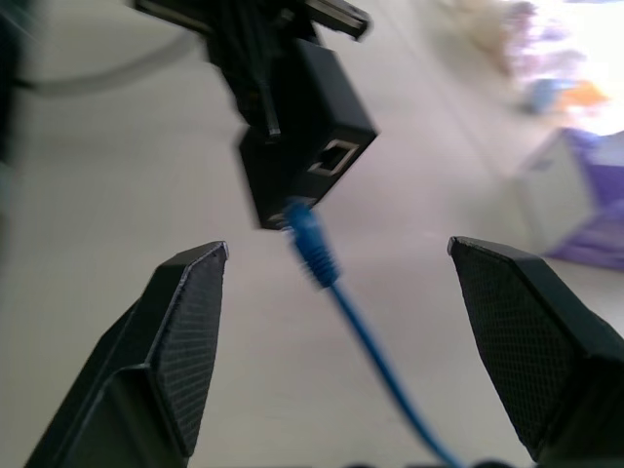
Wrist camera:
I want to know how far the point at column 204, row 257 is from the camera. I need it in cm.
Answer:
8.5
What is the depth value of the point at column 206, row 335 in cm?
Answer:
8.0
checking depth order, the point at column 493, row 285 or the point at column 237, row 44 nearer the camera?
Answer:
point at column 493, row 285
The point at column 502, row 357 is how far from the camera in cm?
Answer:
7.8
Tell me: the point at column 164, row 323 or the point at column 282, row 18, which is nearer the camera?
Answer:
point at column 164, row 323
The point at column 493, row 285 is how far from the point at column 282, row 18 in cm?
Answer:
12.4
